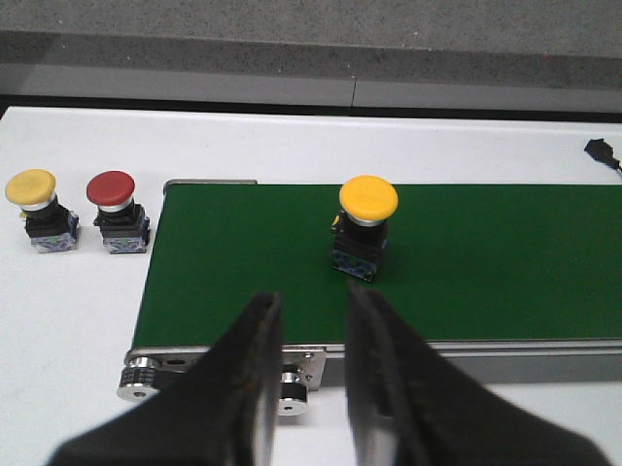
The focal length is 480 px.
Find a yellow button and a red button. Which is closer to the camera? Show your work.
Yellow button: pixel (367, 198), depth ~ 31.1 cm
Red button: pixel (111, 188), depth ~ 39.6 cm
Compare the depths: 31.1 < 39.6
Closer: yellow button
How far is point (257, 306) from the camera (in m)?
0.104
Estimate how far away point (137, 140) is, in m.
0.547
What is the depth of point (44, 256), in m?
0.438
